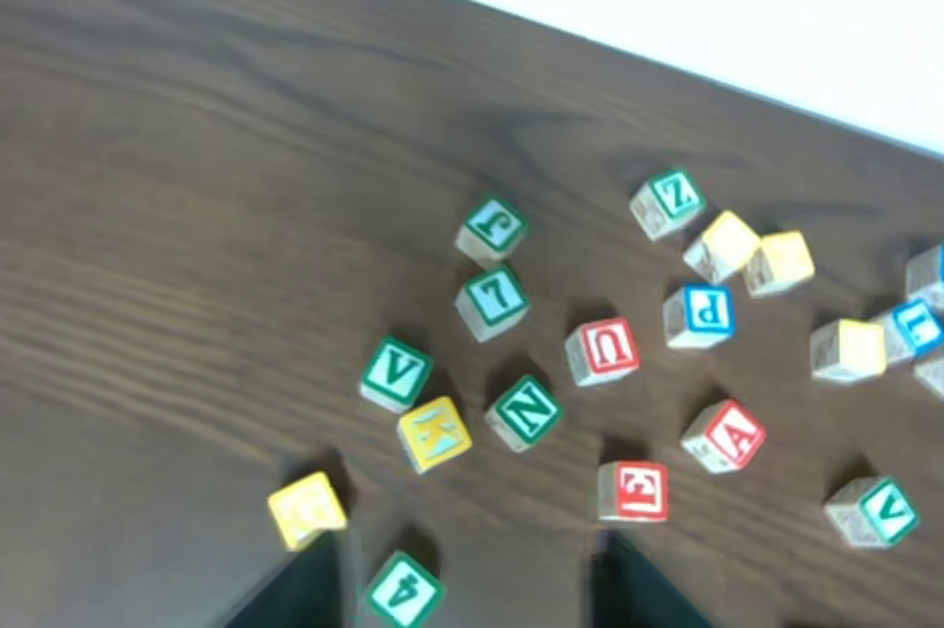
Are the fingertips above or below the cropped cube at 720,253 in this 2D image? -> below
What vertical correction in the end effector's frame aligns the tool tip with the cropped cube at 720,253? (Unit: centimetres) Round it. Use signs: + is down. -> 6
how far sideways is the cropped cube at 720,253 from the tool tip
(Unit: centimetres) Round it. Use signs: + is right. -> 16
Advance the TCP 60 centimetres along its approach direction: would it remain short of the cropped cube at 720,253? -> no
